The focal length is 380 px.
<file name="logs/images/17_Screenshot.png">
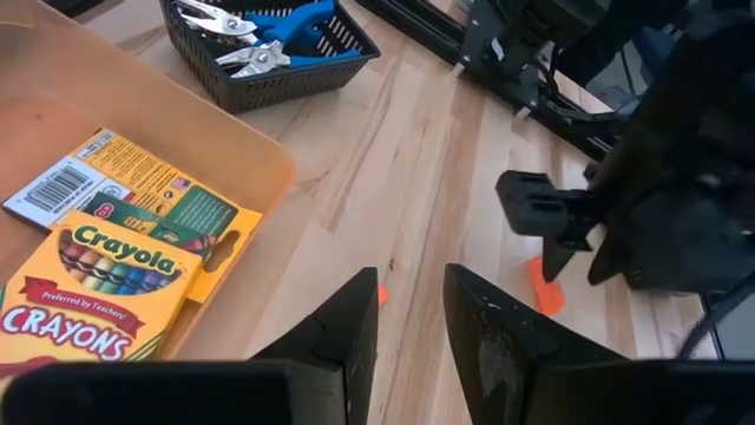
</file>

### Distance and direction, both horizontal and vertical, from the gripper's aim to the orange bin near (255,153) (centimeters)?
9.2 centimeters left, 0.9 centimeters up.

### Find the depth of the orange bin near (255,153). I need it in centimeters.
24.8 centimeters.

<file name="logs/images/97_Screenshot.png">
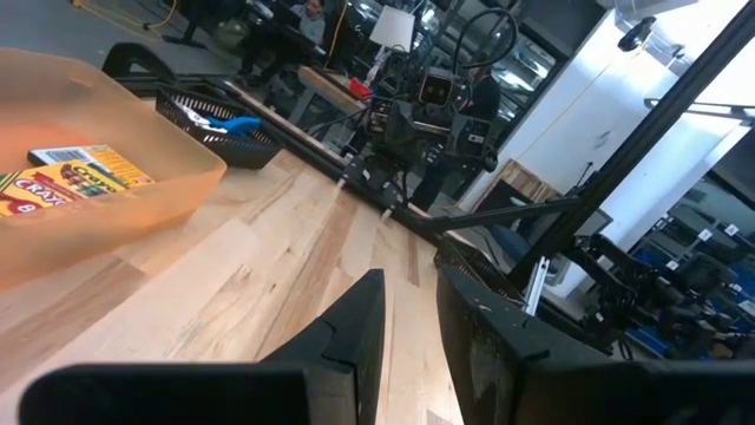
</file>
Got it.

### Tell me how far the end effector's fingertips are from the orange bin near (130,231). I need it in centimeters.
29.5 centimeters.

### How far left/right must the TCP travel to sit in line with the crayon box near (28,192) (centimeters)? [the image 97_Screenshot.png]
26.8 centimeters left.

